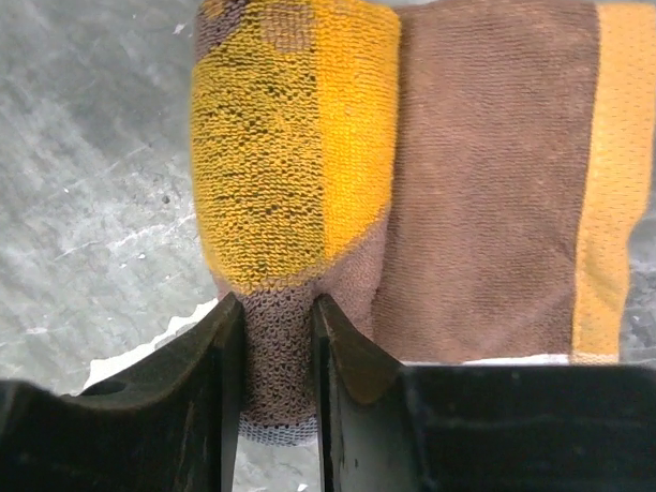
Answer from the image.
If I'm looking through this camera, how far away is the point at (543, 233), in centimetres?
about 15.2 centimetres
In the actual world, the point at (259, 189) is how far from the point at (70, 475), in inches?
about 3.5 inches
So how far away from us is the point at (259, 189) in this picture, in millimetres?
about 123 millimetres
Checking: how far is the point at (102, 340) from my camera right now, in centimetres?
about 19.3 centimetres
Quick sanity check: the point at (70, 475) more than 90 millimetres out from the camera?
no
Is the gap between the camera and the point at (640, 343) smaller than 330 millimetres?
yes
